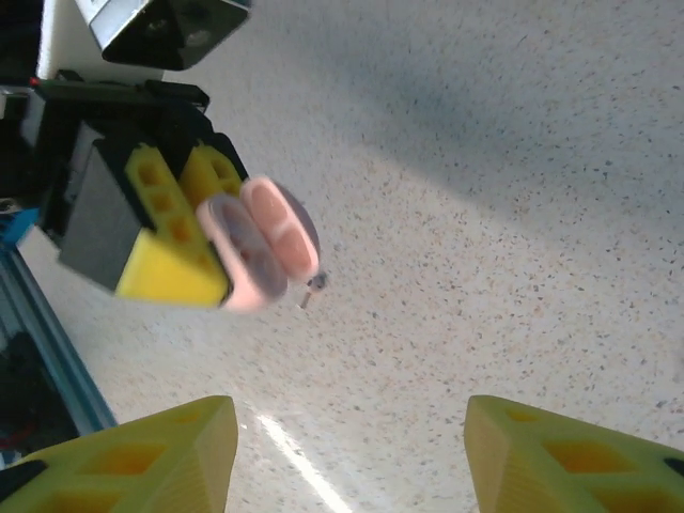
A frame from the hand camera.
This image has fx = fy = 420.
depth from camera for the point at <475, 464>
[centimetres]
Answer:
Roughly 9 centimetres.
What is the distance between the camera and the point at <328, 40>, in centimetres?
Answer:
Close to 46 centimetres.
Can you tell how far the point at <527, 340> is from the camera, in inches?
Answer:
Its depth is about 11 inches.
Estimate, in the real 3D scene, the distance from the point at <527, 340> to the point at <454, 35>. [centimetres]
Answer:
About 29 centimetres.
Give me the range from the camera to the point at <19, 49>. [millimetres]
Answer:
Estimated at 181 millimetres.
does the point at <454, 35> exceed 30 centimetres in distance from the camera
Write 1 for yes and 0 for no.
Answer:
1
